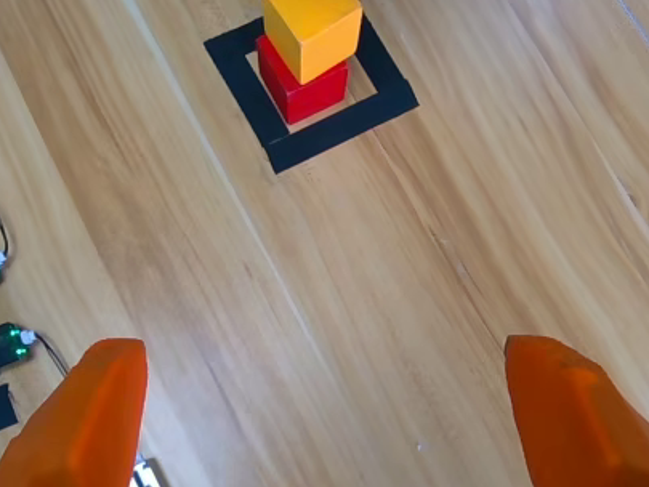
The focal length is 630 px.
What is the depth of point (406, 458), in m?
0.366
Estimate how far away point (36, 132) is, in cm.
39.3
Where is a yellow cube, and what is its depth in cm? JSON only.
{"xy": [311, 10], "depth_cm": 31.9}
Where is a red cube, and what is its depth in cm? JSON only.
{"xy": [297, 101], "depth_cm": 37.3}
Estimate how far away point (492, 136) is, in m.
0.395
